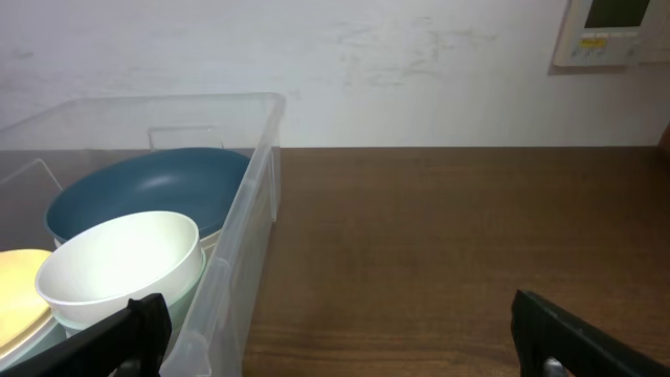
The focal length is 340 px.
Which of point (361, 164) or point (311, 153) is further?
point (311, 153)

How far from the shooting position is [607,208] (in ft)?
1.416

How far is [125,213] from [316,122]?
331 millimetres

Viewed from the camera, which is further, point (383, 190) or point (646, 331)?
point (383, 190)

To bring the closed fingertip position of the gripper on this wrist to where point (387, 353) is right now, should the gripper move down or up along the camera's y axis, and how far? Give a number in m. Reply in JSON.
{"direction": "down", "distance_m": 0.096}

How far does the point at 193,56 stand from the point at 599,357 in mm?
612

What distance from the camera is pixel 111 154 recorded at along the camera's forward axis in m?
0.459

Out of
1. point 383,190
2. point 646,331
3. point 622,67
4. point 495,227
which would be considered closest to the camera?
point 646,331

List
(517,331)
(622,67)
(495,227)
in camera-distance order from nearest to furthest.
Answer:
(517,331)
(495,227)
(622,67)

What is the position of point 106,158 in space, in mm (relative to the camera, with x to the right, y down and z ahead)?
(-306, -39, 457)

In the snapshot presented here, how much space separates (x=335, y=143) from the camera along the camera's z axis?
0.618 m

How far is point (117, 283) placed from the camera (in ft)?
0.660

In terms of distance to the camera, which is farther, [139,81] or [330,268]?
[139,81]

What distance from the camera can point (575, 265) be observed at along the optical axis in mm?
345

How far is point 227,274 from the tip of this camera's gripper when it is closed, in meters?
0.100

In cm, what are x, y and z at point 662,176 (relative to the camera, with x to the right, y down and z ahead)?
(49.2, -1.6, 50.2)

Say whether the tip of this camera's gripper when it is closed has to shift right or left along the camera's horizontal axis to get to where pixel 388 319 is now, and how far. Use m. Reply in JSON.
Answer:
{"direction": "right", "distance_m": 0.050}

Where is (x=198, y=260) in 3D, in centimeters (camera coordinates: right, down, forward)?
(-7.5, 4.1, 18.9)

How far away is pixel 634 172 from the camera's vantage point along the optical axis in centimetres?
51.7

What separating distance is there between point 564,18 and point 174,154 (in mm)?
577

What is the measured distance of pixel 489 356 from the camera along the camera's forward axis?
261mm

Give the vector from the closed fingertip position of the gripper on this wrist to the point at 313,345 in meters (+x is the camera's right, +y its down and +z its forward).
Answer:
(-0.015, 0.093, 0.179)

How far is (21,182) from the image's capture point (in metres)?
0.337

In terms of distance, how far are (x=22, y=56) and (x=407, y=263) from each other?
697 millimetres

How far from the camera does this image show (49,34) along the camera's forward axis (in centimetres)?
54.2

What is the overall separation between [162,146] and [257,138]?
129 mm

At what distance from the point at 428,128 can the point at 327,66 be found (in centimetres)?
20.4
